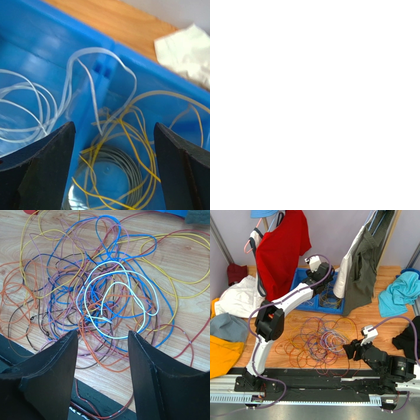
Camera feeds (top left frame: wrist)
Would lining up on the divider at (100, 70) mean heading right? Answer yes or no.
No
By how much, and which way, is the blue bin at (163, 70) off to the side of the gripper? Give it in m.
Right: 0.054 metres
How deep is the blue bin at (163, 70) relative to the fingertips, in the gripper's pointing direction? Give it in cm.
About 8.9 centimetres
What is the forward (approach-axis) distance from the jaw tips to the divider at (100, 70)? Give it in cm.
About 6.9 centimetres
